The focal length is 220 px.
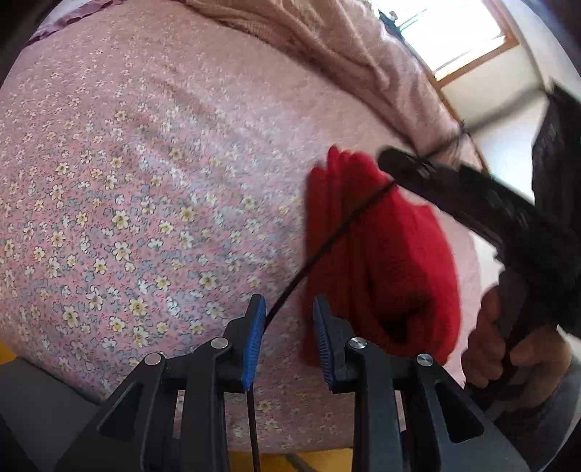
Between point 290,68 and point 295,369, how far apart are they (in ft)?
1.43

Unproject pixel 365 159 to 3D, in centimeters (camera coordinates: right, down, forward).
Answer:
(6.6, -7.5, 18.2)

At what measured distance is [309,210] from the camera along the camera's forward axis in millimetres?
197

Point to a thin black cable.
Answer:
(326,247)

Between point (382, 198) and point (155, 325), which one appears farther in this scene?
point (382, 198)

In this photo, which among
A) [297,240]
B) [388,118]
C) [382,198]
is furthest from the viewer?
[388,118]

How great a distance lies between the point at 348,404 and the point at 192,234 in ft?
0.65

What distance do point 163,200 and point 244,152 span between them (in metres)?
0.08

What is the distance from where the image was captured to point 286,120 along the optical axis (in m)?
0.24

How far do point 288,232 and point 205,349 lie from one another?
0.391 ft

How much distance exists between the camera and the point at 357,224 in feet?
0.55

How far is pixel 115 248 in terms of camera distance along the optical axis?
0.321 feet

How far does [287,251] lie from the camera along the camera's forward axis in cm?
16.9

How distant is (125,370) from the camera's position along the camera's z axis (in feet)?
0.27

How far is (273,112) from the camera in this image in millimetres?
227

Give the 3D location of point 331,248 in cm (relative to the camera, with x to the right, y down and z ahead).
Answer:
(3.2, 0.4, 17.5)

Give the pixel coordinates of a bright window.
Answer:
(454,32)

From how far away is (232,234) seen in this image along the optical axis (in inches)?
5.80

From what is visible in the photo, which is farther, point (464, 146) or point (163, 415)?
point (464, 146)
